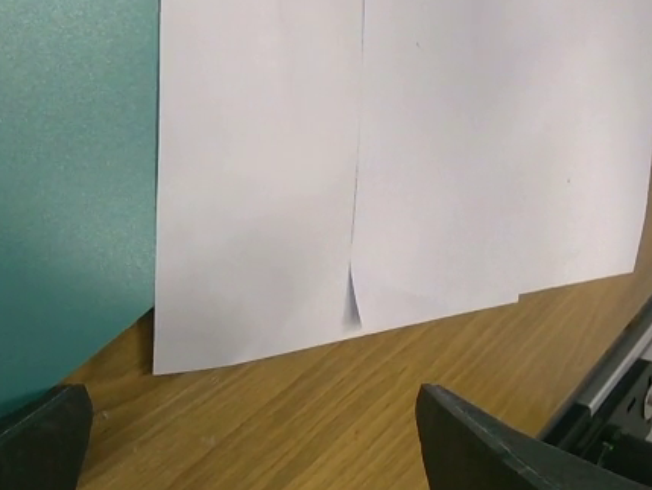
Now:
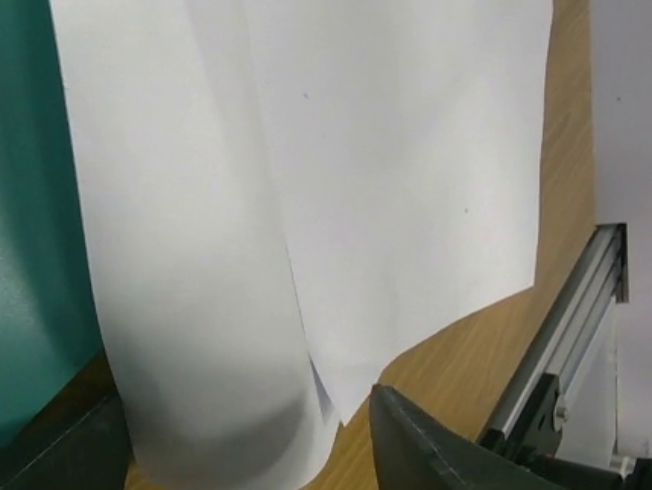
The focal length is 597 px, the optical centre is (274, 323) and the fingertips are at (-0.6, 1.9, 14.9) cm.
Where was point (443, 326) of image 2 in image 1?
[535, 289]
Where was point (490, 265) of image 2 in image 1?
[589, 240]
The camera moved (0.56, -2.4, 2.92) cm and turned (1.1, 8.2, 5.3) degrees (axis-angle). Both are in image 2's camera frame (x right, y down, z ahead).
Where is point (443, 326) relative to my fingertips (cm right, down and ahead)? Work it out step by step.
Same point in image 1: (535, 289)
Lens distortion: small
With the camera's turn undone = (535, 289) rotated by (-1.1, -8.2, -5.3) degrees = (435, 283)
Shift in y = 283 − 326 = -43 px
Pixels from centre = 283 − 323 = -40 px
Depth = (focal length × move down − pixels from centre × move ahead) ÷ shift = (597 × (-2.4) − (-40) × 2.92) ÷ (-43) = (-1432.8 − (-116.8)) ÷ (-43) = -1316 ÷ (-43) = 30.6 cm
Right of the camera = (x − centre x) × depth ÷ focal length = (443 − 274) × 30.6 ÷ 597 = 8.7 cm
Down from the camera = (y − centre y) × depth ÷ focal length = (326 − 323) × 30.6 ÷ 597 = 0.2 cm
Offset = (right, down, depth) − fingertips = (8.7, 0.2, 30.6) − (-0.6, 1.9, 14.9) = (9.3, -1.7, 15.7) cm
If I closed now, would that point be between the fingertips? no
